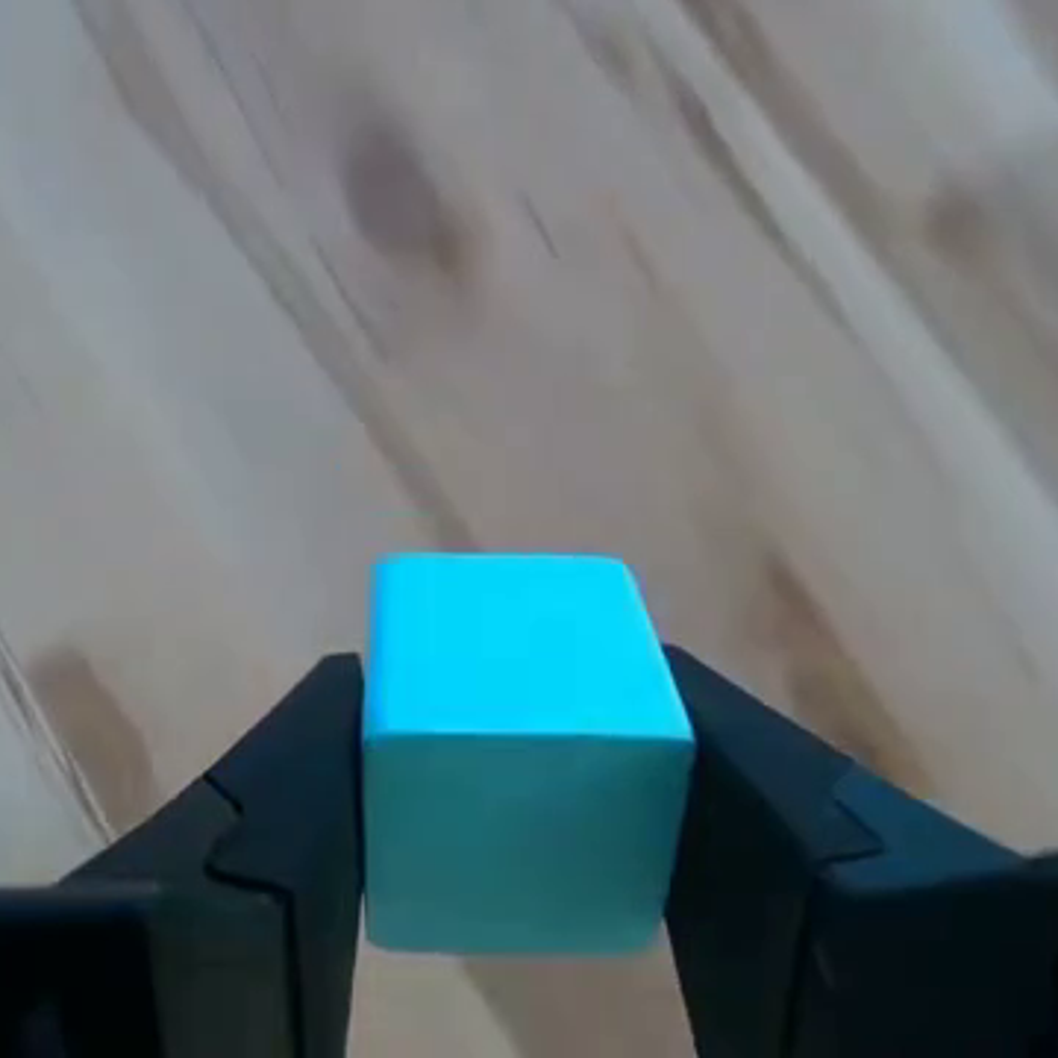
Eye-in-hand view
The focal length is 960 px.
the teal block breadth: 2.8 cm
the teal block overall length: 4.0 cm
